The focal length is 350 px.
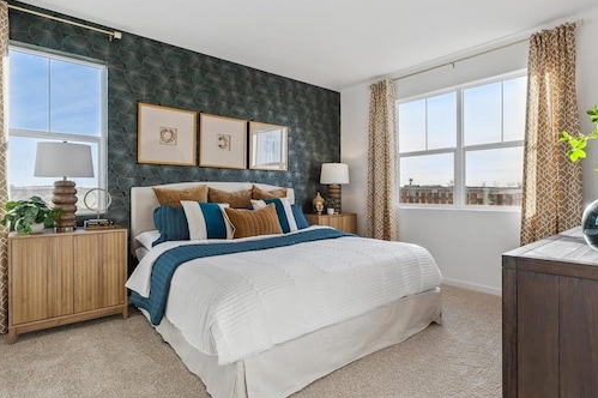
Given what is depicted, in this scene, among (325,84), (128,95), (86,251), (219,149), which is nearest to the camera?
(86,251)

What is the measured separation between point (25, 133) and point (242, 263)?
91.0 inches

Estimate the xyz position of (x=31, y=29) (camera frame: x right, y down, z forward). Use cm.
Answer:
(-224, -142, 281)

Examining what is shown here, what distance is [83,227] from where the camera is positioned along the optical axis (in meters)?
3.03

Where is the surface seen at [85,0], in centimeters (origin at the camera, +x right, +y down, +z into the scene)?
(-172, -160, 270)

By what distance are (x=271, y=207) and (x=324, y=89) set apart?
2.48 meters

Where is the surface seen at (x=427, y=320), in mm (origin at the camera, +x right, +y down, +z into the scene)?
(993, 939, 2734)

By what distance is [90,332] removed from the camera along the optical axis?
2653 millimetres

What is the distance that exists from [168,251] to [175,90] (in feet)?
6.33

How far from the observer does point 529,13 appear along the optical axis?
293cm

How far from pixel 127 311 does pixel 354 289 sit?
2002mm

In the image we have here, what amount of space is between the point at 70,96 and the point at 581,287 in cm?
377

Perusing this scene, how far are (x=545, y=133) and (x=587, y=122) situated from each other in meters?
0.31

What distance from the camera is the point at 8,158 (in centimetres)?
280

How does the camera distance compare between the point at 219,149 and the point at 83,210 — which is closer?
the point at 83,210

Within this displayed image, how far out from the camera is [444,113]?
4121 millimetres

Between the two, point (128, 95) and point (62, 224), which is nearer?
point (62, 224)

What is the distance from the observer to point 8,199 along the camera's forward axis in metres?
2.72

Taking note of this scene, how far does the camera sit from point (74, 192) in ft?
9.18

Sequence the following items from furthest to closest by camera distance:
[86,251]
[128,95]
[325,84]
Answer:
[325,84] > [128,95] > [86,251]

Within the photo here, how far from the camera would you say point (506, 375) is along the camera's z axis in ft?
3.59

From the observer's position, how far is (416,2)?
273cm
